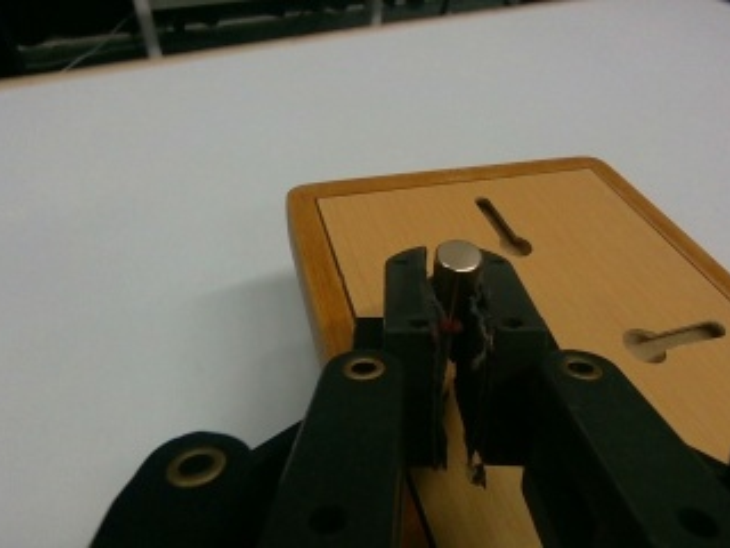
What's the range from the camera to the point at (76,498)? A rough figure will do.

6 inches.

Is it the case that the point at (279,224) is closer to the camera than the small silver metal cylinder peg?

No.

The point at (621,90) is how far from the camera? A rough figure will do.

14 inches.

